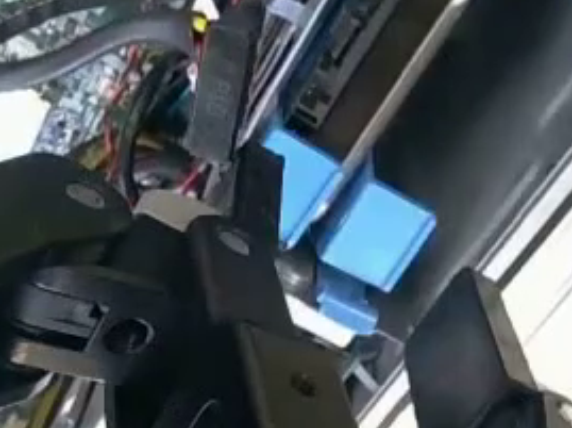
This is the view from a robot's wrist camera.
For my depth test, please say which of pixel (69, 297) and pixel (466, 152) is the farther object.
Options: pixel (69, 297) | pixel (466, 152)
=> pixel (466, 152)
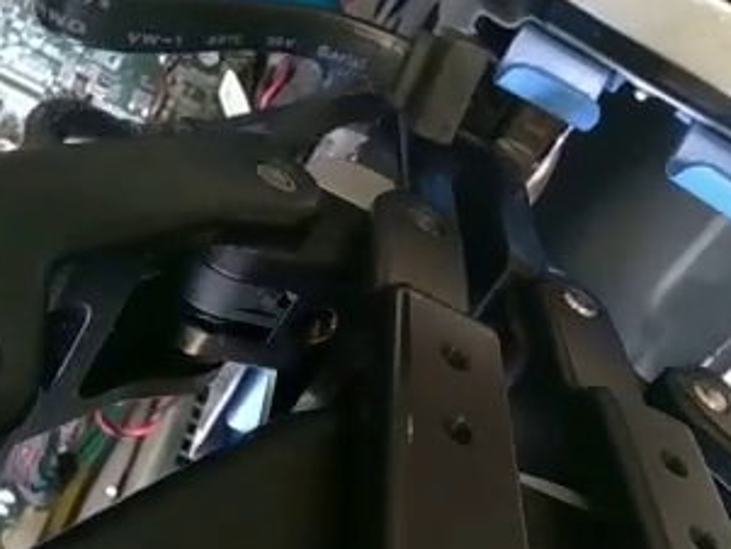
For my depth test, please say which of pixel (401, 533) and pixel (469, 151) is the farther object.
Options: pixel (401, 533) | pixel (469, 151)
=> pixel (469, 151)
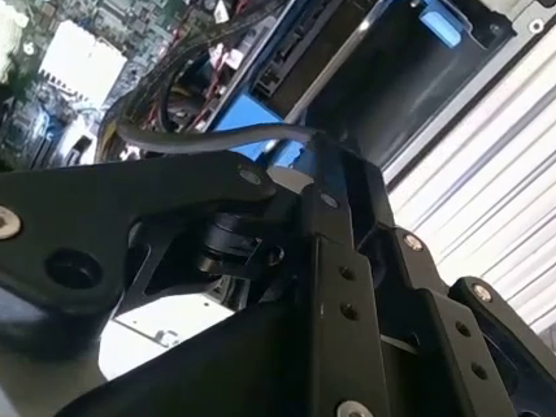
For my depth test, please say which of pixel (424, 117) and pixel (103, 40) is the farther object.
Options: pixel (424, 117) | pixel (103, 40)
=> pixel (103, 40)
